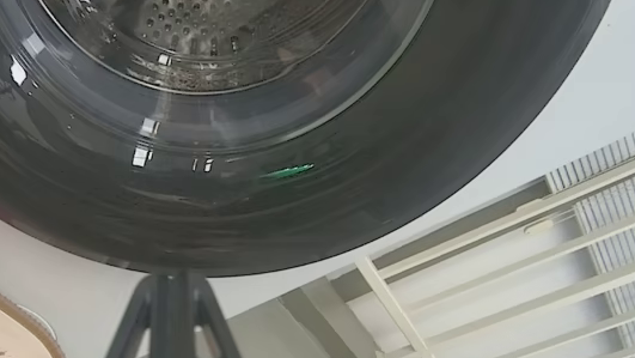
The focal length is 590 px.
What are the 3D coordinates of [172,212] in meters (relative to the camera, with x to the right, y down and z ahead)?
(-0.121, 0.028, 0.489)

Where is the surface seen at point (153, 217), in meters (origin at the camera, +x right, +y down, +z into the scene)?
(-0.138, 0.032, 0.487)

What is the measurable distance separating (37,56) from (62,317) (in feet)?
0.92

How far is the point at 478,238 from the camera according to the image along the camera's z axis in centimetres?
174.5

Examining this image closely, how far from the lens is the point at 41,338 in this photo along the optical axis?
0.53 meters

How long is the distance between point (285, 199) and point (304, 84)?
0.312ft

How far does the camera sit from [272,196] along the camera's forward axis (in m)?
0.50

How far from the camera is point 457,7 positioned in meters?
0.44

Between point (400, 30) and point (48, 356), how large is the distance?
43.2 centimetres

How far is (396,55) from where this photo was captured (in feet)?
1.53

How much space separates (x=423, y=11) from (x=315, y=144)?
0.403 feet

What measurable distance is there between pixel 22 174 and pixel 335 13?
0.932 ft

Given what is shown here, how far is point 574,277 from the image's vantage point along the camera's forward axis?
178.7cm

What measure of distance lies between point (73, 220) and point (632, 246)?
160.1 centimetres

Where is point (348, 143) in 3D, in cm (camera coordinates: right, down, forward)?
(2.3, -2.7, 48.6)

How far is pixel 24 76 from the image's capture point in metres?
0.45

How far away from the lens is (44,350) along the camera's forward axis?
0.53 metres

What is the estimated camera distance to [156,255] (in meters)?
0.49
